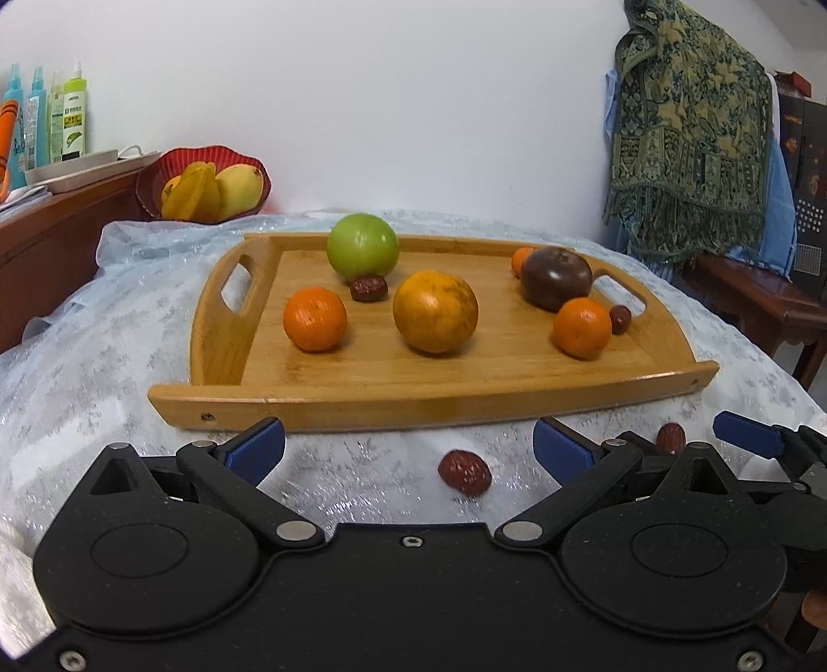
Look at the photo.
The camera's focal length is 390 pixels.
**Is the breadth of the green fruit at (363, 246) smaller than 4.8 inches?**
Yes.

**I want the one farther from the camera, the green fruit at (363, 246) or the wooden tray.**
The green fruit.

